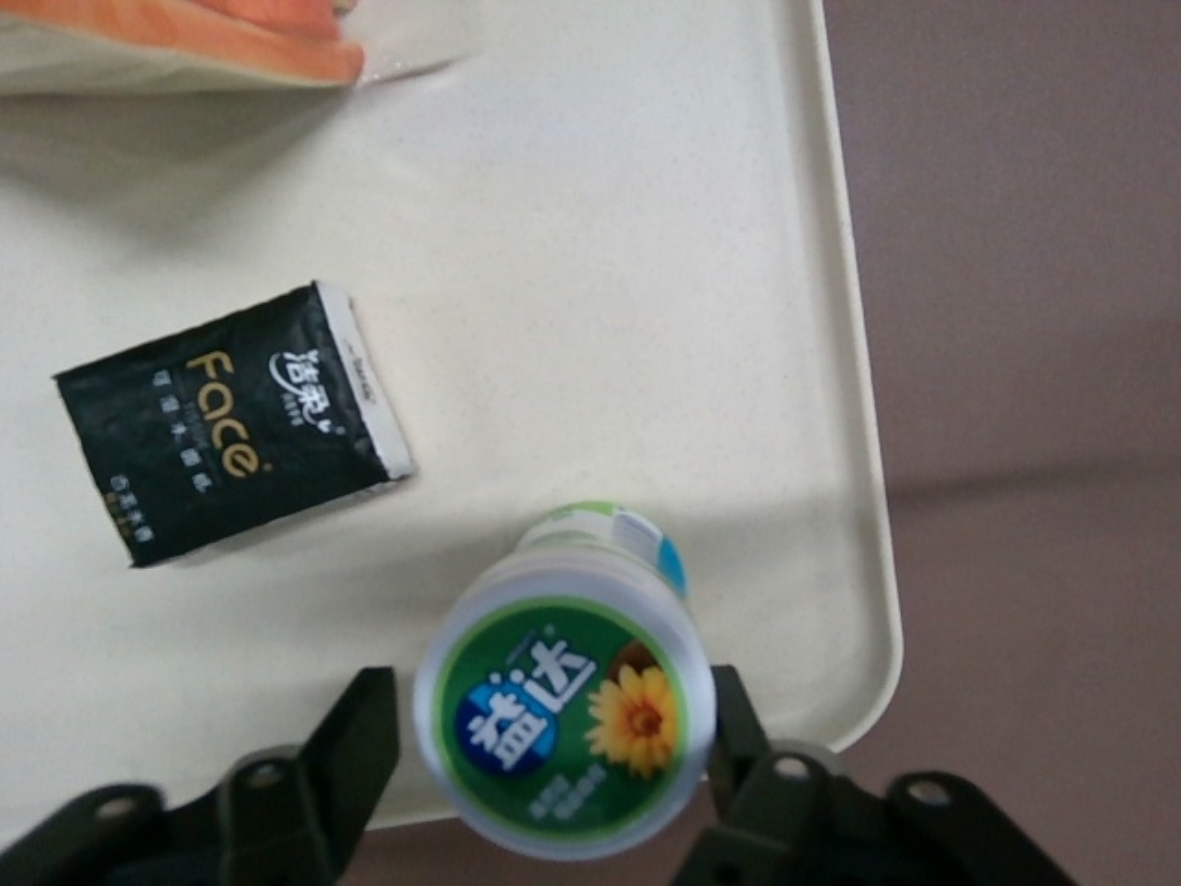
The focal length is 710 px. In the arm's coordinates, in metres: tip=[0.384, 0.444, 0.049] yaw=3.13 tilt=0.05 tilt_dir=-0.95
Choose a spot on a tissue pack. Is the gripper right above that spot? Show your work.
Tissue pack: pixel (231, 425)
Going straight down, the gripper lands at: (554, 688)
Offset right in the image ≈ -0.082 m
Offset up in the image ≈ 0.058 m
Image right, in the arm's axes = (cos(yaw), sin(yaw)) = (cos(3.13), sin(3.13)) = (-1.000, 0.012)
Image up, in the arm's axes = (-sin(yaw), cos(yaw)) = (-0.012, -1.000)
Move = offset right × image right + offset up × image up = -0.082 × (-1.000, 0.012) + 0.058 × (-0.012, -1.000) = (0.081, -0.059) m
Goal = tip + move = (0.384, 0.444) + (0.081, -0.059) = (0.465, 0.385) m
Length of the move = √(0.081² + (-0.059)²) = 0.100 m
Lined up (within 0.02 m)? 0.100 ≥ 0.02, so no
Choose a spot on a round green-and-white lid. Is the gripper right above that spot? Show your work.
Round green-and-white lid: pixel (560, 715)
Going straight down, the gripper lands at: (554, 688)
Offset right in the image ≈ 0.003 m
Offset up in the image ≈ 0.006 m (measured parallel to the ground, though from here the point appears below the landing spot)
Image right, in the arm's axes = (cos(yaw), sin(yaw)) = (cos(3.13), sin(3.13)) = (-1.000, 0.012)
Image up, in the arm's axes = (-sin(yaw), cos(yaw)) = (-0.012, -1.000)
Move = offset right × image right + offset up × image up = 0.003 × (-1.000, 0.012) + 0.006 × (-0.012, -1.000) = (-0.003, -0.006) m
Goal = tip + move = (0.384, 0.444) + (-0.003, -0.006) = (0.381, 0.438) m
Length of the move = √((-0.003)² + (-0.006)²) = 0.007 m
Lined up (within 0.02 m)? 0.007 < 0.02, so yes
